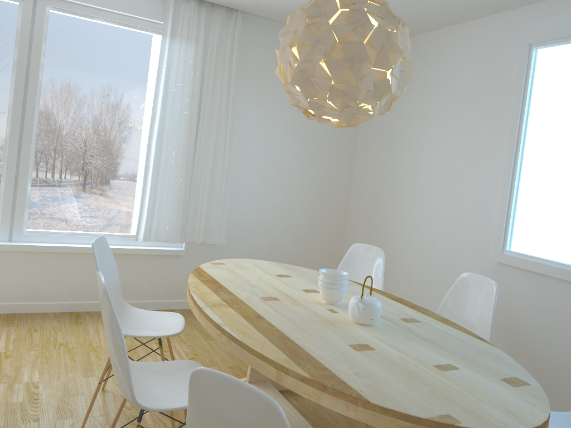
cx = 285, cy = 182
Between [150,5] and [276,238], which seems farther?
[276,238]

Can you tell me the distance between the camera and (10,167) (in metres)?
3.79

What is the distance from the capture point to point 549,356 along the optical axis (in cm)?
308

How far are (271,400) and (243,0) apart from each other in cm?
364

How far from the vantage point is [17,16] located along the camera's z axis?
3754 millimetres

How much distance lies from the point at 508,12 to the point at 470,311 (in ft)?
7.24

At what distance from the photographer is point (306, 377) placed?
1.56m

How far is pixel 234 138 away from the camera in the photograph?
4.53 metres

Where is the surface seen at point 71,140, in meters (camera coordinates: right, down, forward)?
(-1.74, -0.35, 4.00)

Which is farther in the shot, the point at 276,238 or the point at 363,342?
the point at 276,238

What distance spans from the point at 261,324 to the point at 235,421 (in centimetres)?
92

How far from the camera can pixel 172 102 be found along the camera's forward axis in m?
4.15

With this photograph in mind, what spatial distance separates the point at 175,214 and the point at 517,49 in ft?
9.67

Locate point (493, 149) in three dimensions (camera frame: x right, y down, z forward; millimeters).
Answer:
(1520, -243, 3601)

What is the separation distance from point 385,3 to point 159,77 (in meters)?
2.52

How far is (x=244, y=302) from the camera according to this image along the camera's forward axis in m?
2.30

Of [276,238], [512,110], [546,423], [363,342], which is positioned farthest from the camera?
[276,238]

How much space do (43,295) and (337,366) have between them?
10.1 ft

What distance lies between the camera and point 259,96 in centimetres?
460

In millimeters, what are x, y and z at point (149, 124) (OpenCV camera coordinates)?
(-1178, -504, 4265)

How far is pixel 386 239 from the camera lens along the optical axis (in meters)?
4.58

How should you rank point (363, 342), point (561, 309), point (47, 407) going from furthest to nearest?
1. point (561, 309)
2. point (47, 407)
3. point (363, 342)

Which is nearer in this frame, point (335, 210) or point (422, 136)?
point (422, 136)
